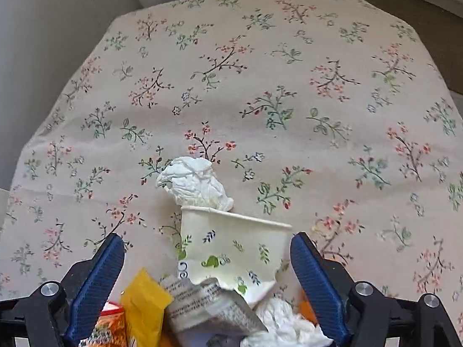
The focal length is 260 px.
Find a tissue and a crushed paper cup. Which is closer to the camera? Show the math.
Tissue: at (188, 178), depth ~ 20.1 cm
Crushed paper cup: at (237, 249), depth ~ 17.5 cm
Compare the depths: 17.5 < 20.1
Closer to the camera: crushed paper cup
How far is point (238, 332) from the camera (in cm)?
15.5
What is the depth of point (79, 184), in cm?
26.1
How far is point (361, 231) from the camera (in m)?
0.18
